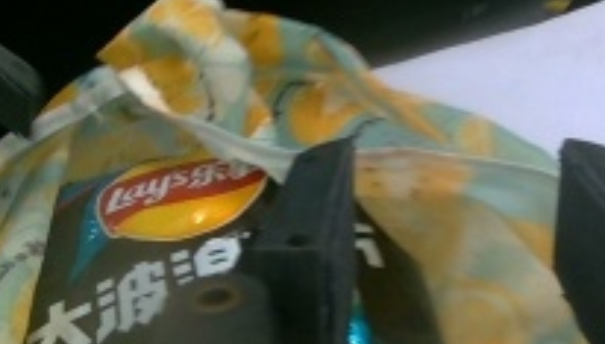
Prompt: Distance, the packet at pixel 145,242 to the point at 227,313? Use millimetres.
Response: Around 153 millimetres

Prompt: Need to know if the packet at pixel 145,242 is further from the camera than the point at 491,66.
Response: No

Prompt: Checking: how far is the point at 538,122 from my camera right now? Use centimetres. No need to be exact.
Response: Around 32 centimetres

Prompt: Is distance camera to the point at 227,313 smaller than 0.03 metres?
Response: No

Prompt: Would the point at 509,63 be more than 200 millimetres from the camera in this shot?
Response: Yes

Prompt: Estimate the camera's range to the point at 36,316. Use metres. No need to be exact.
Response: Around 0.21 metres

